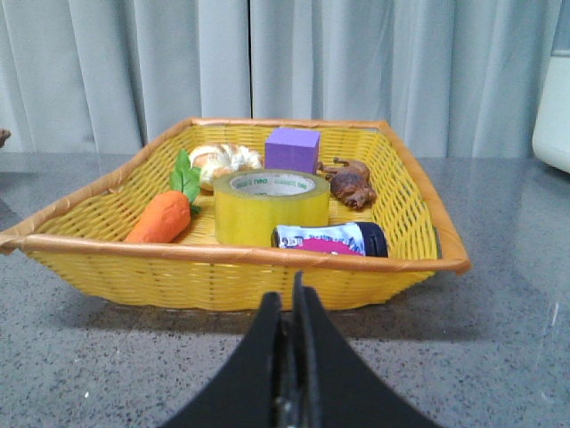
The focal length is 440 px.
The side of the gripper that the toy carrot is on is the left.
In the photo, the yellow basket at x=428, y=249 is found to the right of the gripper.
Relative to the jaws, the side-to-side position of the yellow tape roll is 3 cm left.
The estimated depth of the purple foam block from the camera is 51 cm.
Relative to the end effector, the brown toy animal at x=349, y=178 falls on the right.
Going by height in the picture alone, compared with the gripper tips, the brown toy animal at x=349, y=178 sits higher.
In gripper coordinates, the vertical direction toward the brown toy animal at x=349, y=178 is down.
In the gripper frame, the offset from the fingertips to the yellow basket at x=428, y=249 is 9 cm right, 6 cm down and 17 cm forward.
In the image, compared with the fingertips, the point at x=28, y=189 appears higher.
